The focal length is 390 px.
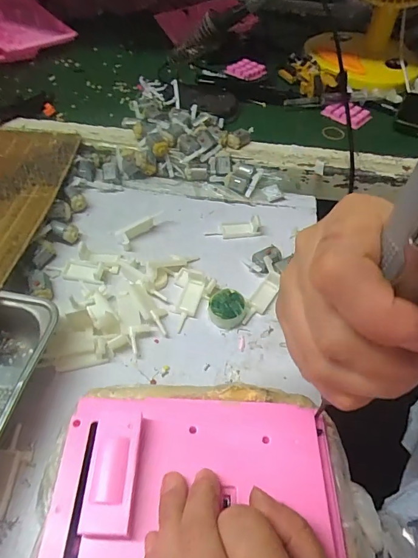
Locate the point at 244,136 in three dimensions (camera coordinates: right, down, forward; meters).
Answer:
(0.044, -0.176, 0.479)

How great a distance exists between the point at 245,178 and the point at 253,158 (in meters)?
0.042

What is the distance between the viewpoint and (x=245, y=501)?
213 millimetres

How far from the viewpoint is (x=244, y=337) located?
0.341m

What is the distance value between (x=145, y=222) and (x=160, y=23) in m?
0.550

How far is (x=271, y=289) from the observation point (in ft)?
1.210

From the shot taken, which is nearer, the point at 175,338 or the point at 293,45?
the point at 175,338

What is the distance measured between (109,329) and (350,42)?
0.682 metres

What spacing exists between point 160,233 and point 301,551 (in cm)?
30.8

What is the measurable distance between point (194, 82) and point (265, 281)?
1.310ft

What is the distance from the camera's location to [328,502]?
0.217 m

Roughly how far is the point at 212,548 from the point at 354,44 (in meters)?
0.802

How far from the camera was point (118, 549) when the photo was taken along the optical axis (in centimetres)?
19.6

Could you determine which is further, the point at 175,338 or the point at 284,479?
the point at 175,338

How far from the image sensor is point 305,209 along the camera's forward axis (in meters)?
0.444

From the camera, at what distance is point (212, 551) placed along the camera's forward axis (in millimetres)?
162

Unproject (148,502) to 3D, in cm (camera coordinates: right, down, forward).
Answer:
(-3.3, 12.1, 21.0)

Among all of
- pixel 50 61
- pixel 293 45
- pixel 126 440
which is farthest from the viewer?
pixel 293 45

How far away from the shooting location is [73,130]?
0.485 metres

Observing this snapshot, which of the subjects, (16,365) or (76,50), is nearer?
(16,365)

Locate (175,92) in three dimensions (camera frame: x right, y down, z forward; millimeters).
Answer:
(-47, -262, 545)

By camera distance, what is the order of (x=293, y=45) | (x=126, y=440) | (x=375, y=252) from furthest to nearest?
(x=293, y=45) > (x=126, y=440) > (x=375, y=252)

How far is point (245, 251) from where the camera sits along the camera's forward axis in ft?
1.319
